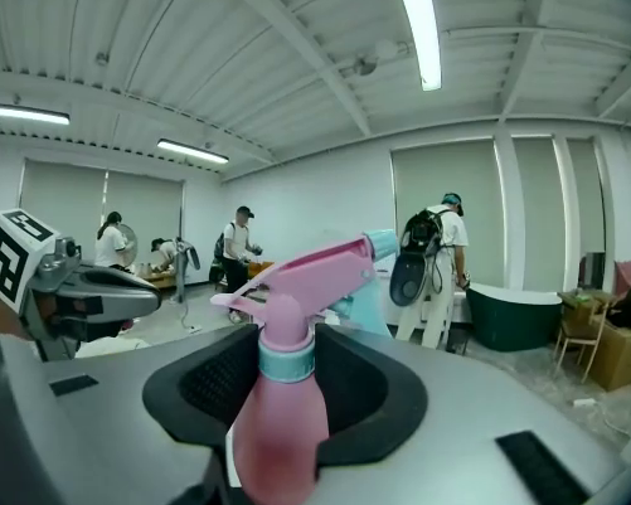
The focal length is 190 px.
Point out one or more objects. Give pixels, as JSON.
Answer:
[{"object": "pink spray bottle", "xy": [277, 423]}]

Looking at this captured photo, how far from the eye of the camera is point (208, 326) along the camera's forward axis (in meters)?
2.369

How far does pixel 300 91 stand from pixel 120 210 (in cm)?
396.2

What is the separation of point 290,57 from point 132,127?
2.583 metres

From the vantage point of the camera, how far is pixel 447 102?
1779mm

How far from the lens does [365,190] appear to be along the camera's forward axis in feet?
9.348

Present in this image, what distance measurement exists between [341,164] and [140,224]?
4191 millimetres

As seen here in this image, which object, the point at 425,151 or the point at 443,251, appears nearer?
the point at 443,251

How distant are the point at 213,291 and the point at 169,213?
203.8cm

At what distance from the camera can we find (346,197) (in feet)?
9.820

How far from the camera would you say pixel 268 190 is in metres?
3.705

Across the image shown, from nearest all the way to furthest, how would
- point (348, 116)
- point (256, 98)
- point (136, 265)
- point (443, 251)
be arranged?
point (443, 251) < point (256, 98) < point (348, 116) < point (136, 265)

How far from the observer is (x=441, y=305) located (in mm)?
1502

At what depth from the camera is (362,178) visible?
2847mm

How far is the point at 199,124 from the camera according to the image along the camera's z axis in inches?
78.61

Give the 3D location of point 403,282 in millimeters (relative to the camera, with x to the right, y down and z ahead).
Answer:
(764, 270, 1603)

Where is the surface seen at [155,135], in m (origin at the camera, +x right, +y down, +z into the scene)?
(-2.572, -1.850, 2.084)

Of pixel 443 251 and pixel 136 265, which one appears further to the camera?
pixel 136 265
